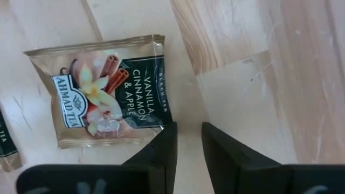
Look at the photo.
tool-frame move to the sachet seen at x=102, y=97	0.052 meters to the left; 0.020 meters up; 0.000 meters forward
